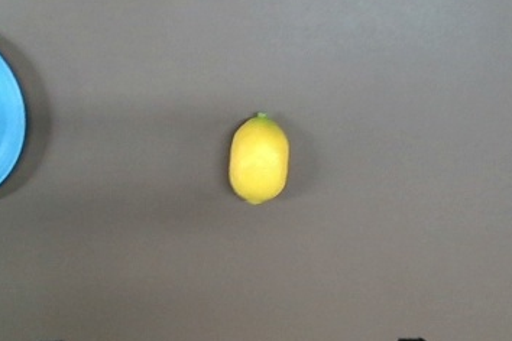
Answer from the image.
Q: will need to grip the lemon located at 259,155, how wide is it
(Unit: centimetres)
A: Somewhere near 5.8 centimetres.
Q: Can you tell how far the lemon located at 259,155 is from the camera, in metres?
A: I'd say 0.537 metres.
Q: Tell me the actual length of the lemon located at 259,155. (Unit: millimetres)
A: I'd put the lemon located at 259,155 at 90 millimetres.
